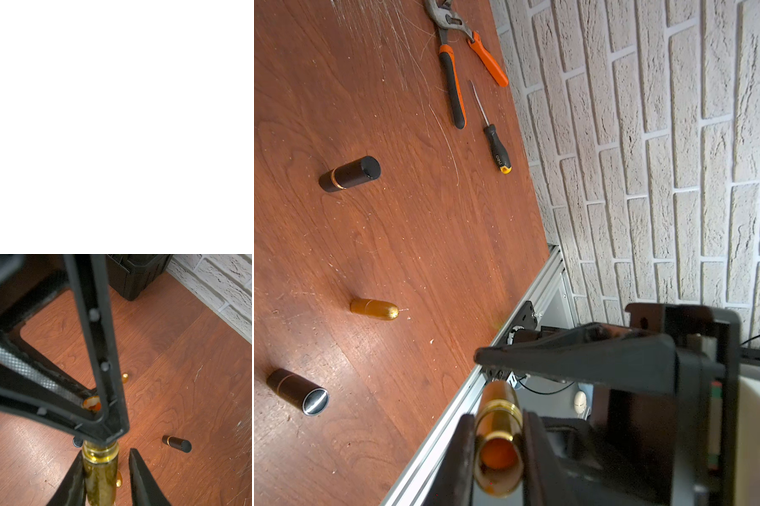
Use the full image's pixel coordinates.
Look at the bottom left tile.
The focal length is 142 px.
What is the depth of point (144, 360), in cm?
37.5
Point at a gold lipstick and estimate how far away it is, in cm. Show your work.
Pixel: (101, 474)
Edge pixels: (85, 472), (117, 474)
Span in the image = sqrt((117 - 85)^2 + (474 - 472)^2) = 32 px
Physical span: about 1.8 cm
Distance from the camera = focal length * physical span / span in the image = 142 * 1.8 / 32 = 8.0 cm
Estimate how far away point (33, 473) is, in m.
0.299
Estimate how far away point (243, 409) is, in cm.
35.3
